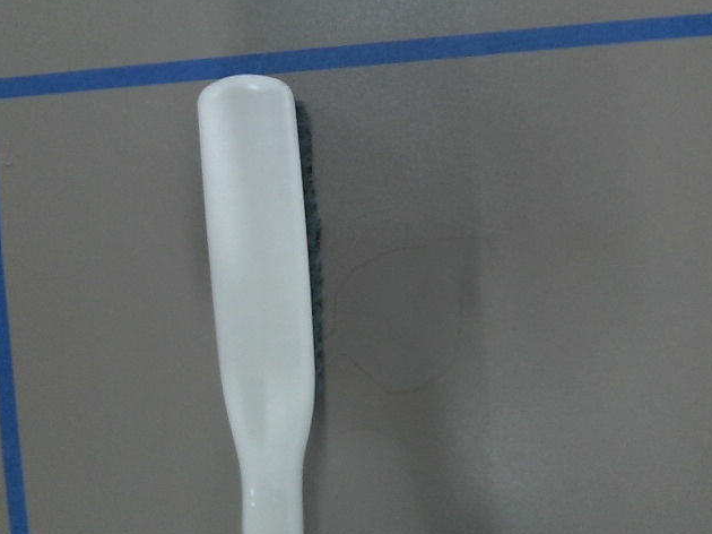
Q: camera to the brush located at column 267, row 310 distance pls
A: 9.4 inches
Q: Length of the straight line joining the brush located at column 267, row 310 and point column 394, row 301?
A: 2.4 inches
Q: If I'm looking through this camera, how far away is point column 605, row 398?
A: 9.9 inches
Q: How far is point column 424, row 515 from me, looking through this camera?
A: 10.3 inches
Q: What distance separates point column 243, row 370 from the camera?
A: 9.5 inches
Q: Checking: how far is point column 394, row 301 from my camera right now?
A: 10.1 inches
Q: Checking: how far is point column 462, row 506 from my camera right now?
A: 10.2 inches
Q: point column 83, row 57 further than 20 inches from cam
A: no
